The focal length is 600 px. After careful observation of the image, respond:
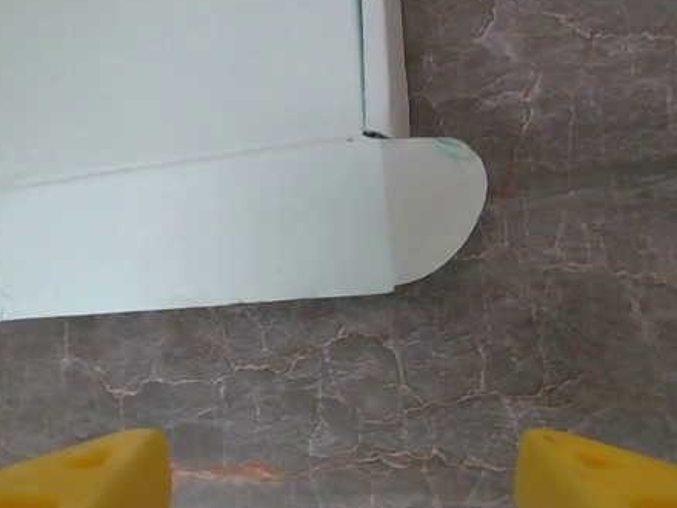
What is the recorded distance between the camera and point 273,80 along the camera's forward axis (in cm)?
16.1

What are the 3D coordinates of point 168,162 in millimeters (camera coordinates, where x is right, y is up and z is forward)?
(-48, 26, 168)

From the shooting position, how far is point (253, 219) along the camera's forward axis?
0.16 meters

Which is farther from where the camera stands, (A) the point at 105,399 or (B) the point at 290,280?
(A) the point at 105,399

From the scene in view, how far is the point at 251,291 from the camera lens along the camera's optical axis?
15.8 cm

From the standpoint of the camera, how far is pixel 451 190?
15.1 cm

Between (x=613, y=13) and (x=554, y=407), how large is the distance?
11.7cm

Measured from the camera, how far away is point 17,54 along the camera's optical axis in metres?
0.19

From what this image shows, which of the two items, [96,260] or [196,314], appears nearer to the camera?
[96,260]

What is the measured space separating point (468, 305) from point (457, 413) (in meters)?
0.03

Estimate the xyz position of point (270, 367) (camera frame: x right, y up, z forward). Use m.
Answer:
(-0.022, -0.036, 0.193)

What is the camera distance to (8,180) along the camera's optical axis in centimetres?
18.5

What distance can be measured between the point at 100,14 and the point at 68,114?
0.108 ft

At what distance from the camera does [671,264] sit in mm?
163

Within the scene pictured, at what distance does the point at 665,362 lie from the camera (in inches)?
6.28

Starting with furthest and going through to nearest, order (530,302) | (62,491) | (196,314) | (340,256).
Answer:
(196,314) > (530,302) > (340,256) > (62,491)

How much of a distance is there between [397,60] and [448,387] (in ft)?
0.31

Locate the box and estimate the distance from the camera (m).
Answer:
(150, 51), 0.175 m
